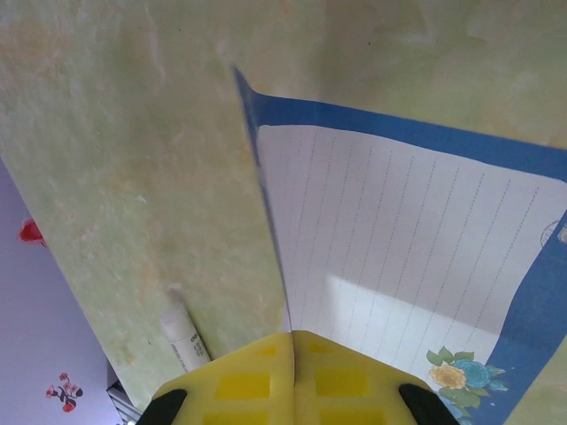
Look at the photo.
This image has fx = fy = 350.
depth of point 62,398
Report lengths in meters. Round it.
0.59 m.
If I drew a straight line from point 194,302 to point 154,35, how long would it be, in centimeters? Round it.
21 cm.
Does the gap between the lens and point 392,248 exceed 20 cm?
Nope.
